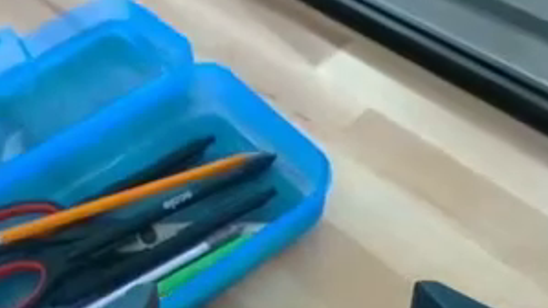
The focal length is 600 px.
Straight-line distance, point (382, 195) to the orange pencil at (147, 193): 14.2 centimetres.
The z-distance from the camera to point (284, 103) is 42.6 centimetres.
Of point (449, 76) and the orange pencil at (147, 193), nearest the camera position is the orange pencil at (147, 193).
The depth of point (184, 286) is 29.5 centimetres.
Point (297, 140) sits 36.1 centimetres from the camera.
